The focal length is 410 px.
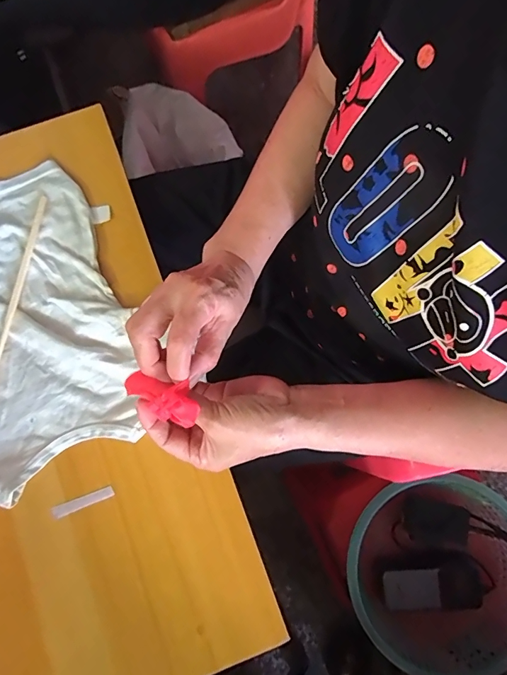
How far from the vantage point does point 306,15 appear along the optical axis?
792 mm

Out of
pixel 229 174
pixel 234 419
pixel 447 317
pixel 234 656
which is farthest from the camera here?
pixel 229 174

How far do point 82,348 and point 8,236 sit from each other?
0.511ft

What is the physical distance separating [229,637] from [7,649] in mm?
200

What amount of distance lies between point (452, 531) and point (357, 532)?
0.144 m

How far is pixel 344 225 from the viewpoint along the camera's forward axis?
285 mm

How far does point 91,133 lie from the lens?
0.466 metres

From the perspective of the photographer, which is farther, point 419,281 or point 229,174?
point 229,174

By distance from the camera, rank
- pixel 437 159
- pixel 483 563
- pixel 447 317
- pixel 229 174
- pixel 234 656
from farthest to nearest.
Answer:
pixel 483 563 → pixel 229 174 → pixel 234 656 → pixel 447 317 → pixel 437 159

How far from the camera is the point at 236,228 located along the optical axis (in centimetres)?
37.3

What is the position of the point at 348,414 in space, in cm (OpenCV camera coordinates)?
(7.5, 6.1, 31.9)

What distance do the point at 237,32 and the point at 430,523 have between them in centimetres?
86.4

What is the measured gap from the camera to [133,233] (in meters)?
0.441

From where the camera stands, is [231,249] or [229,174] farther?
[229,174]

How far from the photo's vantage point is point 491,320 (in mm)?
219

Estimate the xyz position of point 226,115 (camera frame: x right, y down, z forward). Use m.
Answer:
(-0.072, -0.589, 1.074)

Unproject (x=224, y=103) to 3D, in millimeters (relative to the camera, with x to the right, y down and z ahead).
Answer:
(-78, -619, 1071)

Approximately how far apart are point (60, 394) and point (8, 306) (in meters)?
0.109

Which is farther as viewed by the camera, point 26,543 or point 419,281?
point 26,543

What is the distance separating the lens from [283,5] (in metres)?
0.702

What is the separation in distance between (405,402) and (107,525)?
29.8 cm

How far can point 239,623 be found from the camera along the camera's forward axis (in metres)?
0.368

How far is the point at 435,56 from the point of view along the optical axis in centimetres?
19.7
